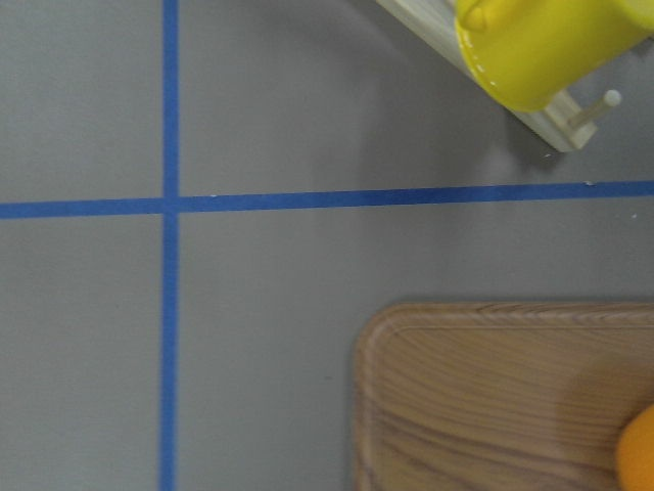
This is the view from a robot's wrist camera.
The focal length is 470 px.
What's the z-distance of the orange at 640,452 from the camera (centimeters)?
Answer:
24.9 cm
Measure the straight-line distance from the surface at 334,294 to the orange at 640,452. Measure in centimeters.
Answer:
18.6 cm
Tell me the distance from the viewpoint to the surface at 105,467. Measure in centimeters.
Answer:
29.0 cm
